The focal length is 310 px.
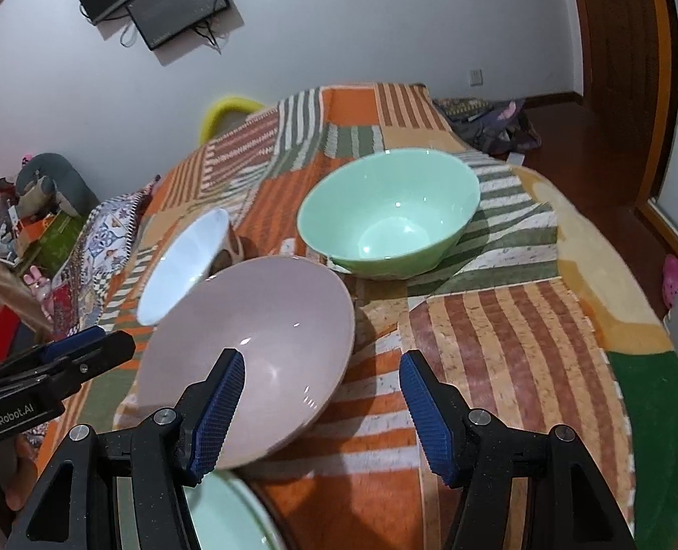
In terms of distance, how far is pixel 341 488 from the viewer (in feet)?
0.448

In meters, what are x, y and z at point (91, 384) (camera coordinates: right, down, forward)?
(-0.330, 0.146, 0.298)

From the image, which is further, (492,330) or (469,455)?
(492,330)

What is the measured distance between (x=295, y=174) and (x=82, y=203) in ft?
4.975

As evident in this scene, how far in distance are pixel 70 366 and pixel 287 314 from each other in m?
0.146

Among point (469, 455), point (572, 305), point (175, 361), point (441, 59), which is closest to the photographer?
point (469, 455)

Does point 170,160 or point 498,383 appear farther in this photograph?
point 170,160

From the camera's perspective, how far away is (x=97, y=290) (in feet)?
1.844

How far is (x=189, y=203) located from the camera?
602 millimetres

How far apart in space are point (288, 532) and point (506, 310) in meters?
0.183

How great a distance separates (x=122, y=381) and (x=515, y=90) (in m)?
2.084

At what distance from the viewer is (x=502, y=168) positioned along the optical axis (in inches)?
10.76

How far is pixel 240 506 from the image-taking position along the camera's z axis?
0.423 ft

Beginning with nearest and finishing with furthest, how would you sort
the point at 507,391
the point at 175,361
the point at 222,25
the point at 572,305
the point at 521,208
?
the point at 507,391, the point at 572,305, the point at 175,361, the point at 521,208, the point at 222,25

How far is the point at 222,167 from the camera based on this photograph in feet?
2.018

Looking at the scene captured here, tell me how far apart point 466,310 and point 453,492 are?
10.6 cm

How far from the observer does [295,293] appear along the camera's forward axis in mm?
208

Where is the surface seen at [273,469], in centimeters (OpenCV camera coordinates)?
(-3.8, 11.8, 15.8)

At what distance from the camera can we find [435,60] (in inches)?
48.02

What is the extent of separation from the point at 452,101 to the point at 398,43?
1.247ft

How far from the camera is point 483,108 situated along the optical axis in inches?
43.65

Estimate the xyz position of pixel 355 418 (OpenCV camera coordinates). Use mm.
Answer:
(10, 83, 165)
